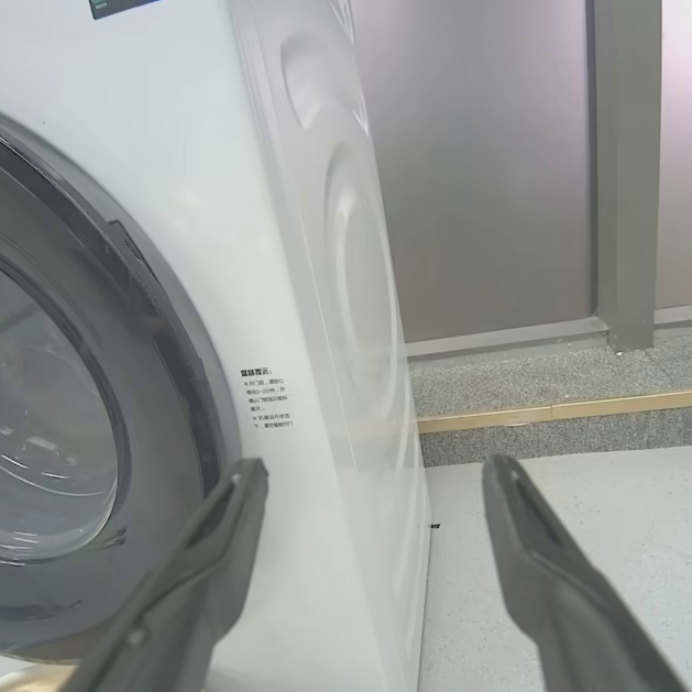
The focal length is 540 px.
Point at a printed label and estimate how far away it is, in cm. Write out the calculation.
Position in the image: (268, 399)
Edge pixels: (260, 366), (274, 428)
Apparent size = √((274 - 260)² + (428 - 366)²) = 64 px
Actual size ≈ 4.8 cm
Distance = focal length · actual size / apparent size = 540 · 4.8 / 64 = 40.5 cm
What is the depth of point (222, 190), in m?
0.339
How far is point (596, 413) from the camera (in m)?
1.072
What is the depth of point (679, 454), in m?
1.048
